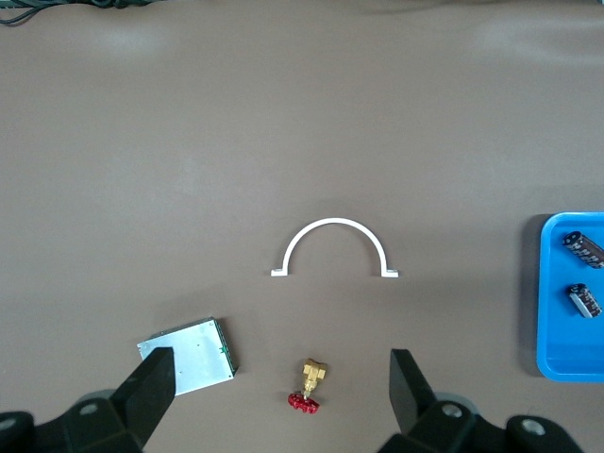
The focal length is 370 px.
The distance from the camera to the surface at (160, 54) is 0.58 meters.
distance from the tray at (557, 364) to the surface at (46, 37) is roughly 0.97 meters
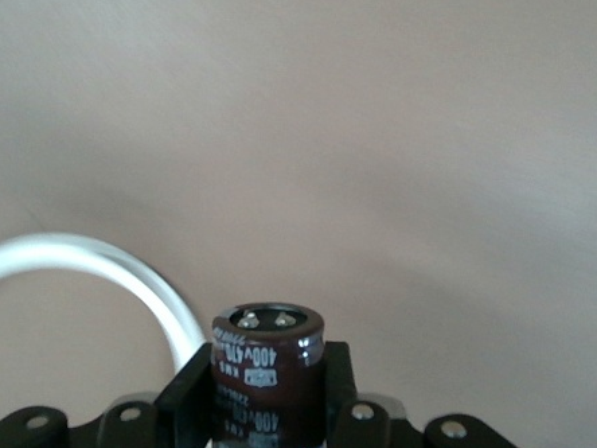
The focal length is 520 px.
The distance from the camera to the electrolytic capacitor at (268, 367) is 0.13 meters.
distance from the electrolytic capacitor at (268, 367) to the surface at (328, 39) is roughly 0.20 meters
